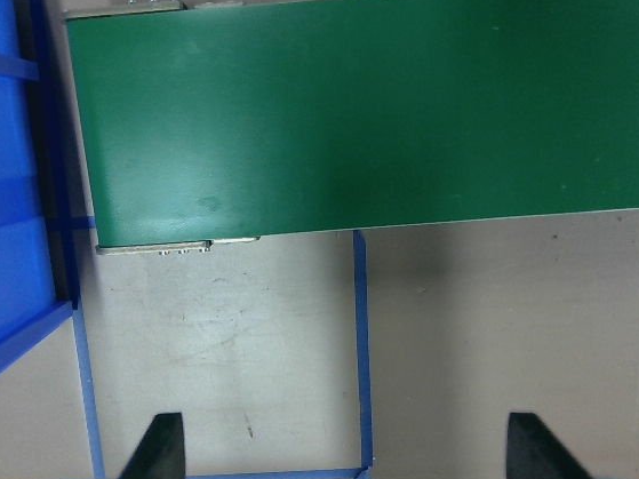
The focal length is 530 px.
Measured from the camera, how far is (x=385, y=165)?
35.9cm

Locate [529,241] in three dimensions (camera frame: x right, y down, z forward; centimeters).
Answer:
(17.3, 0.2, 44.1)

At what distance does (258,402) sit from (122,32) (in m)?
0.314

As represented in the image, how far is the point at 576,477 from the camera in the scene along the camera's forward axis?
4.47 inches

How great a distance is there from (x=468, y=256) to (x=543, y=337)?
99 mm

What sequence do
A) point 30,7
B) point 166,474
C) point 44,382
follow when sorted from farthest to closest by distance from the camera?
point 44,382 > point 30,7 > point 166,474

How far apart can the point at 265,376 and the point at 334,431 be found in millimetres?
79

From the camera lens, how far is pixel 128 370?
458mm

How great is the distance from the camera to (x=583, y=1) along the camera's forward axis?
342 millimetres

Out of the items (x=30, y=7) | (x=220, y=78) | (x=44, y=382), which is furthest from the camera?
(x=44, y=382)

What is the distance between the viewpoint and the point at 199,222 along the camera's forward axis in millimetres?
364

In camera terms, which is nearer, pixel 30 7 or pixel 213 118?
pixel 213 118

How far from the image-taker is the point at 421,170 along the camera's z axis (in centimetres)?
36.0

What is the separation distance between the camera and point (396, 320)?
0.453 m

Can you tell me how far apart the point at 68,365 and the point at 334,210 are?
277mm

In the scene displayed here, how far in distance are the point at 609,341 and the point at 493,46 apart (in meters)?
0.277

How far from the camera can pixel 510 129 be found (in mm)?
356

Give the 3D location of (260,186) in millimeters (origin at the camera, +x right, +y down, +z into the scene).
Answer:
(-41, -36, 360)

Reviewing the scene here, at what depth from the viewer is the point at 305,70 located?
13.67 inches

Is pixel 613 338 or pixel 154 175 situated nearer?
pixel 154 175

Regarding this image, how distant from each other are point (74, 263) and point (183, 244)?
13.3cm

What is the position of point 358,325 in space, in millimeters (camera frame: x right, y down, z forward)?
(33, 73, 453)

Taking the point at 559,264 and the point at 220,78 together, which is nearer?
the point at 220,78
